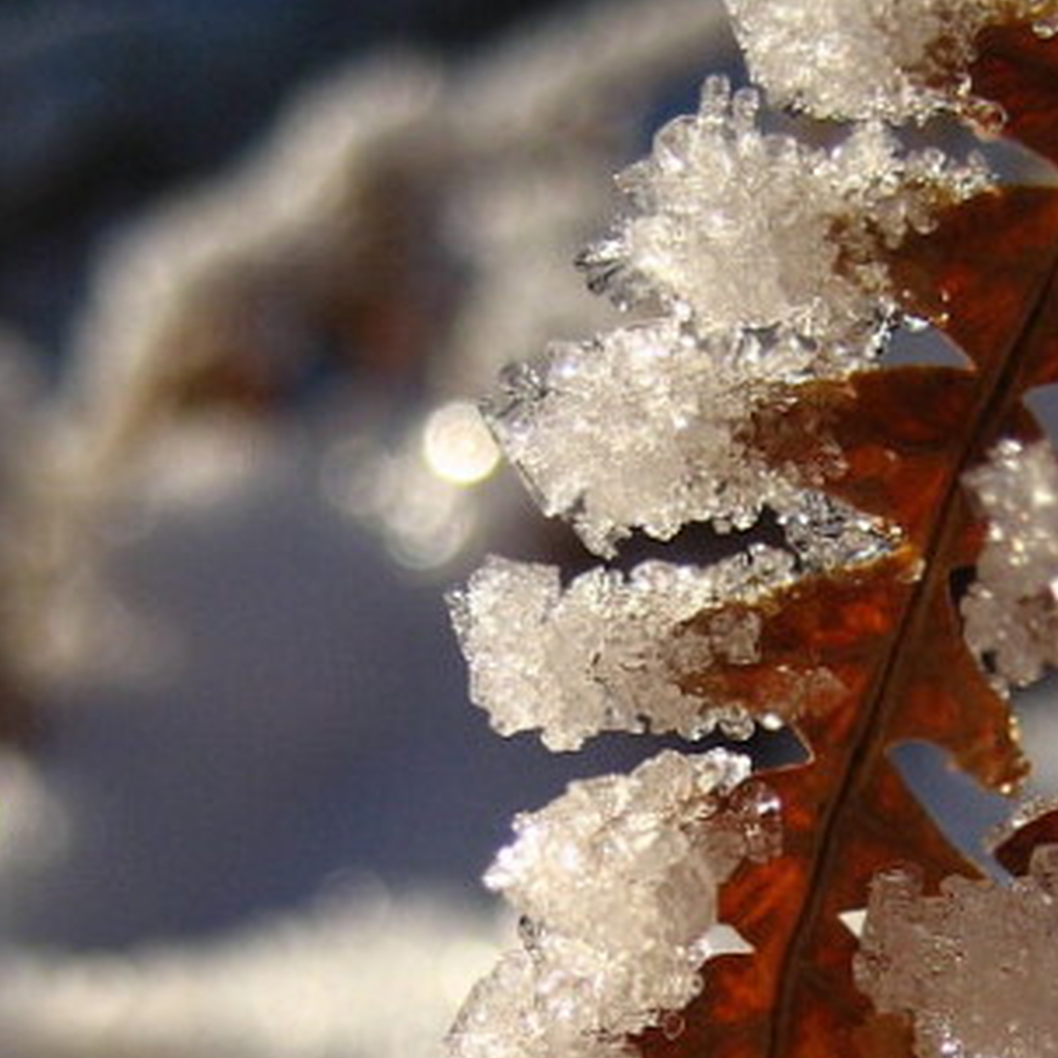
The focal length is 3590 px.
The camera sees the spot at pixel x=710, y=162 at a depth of 121 mm.
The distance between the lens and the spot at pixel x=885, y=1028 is 125 mm.
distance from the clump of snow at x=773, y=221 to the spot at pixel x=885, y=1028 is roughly 28 mm
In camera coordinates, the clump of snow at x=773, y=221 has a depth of 120 mm.
